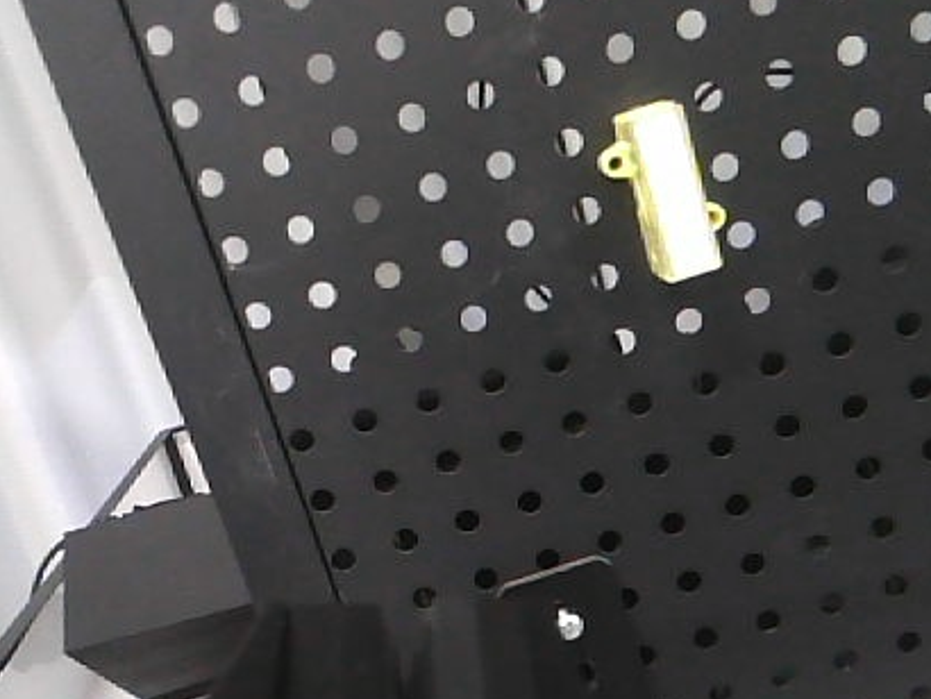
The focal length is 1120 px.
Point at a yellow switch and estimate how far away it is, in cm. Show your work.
Pixel: (671, 194)
Endpoints: (629, 109), (695, 275)
Apparent size = sqrt((695 - 629)^2 + (275 - 109)^2) = 179 px
Physical size ≈ 3.8 cm
Distance = focal length * physical size / apparent size = 1120 * 3.8 / 179 = 23.8 cm
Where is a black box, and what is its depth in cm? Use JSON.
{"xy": [148, 588], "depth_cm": 33.1}
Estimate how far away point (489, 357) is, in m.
0.26
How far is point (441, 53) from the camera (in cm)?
24.1
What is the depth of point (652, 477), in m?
0.27
